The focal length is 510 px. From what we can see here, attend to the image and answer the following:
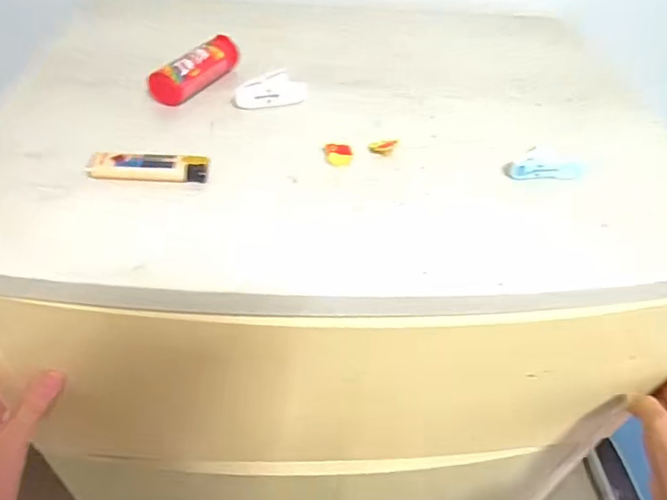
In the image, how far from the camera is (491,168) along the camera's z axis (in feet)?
1.321

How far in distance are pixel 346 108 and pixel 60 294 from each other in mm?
279

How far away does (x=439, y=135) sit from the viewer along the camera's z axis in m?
0.432

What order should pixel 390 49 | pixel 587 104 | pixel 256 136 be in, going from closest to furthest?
pixel 256 136
pixel 587 104
pixel 390 49

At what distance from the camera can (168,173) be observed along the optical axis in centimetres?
35.8

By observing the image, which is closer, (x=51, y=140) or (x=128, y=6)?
(x=51, y=140)

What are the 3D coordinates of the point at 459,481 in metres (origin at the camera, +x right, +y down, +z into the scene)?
(0.253, 0.465, 1.016)

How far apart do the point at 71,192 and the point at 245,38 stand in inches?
11.00

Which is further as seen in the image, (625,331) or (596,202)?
(625,331)

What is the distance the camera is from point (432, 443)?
540mm

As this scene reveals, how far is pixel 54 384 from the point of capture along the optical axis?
0.378m

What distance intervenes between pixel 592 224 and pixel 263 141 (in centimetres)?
25.7

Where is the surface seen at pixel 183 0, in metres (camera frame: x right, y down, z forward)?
(-0.170, -0.283, 0.573)

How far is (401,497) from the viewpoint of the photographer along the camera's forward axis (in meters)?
1.062

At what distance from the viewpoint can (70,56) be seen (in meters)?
0.444

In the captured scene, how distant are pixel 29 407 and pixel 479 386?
400mm

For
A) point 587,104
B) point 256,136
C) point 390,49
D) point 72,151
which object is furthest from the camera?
point 390,49

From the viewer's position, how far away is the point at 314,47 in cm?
54.4

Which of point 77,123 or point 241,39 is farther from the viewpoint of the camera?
point 241,39

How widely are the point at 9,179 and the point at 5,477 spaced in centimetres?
20.4

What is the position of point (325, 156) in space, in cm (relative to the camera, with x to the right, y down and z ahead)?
(-0.6, -7.4, 39.8)

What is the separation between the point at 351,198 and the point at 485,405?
280mm

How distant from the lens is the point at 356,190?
383 mm
